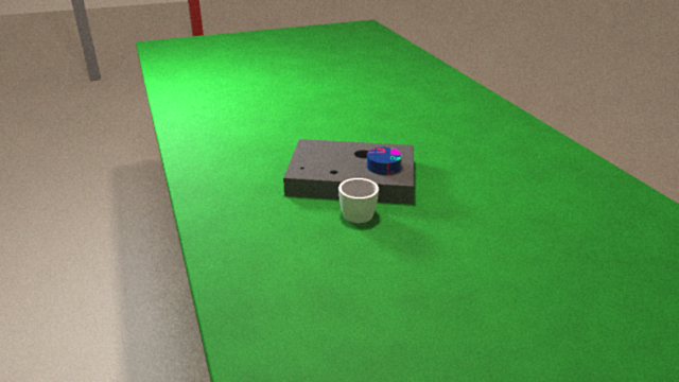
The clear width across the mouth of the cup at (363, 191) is 5.0 cm.
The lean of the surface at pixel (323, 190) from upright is 0 degrees.
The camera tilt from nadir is 59 degrees.
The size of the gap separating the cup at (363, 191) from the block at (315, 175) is 1.1 cm.
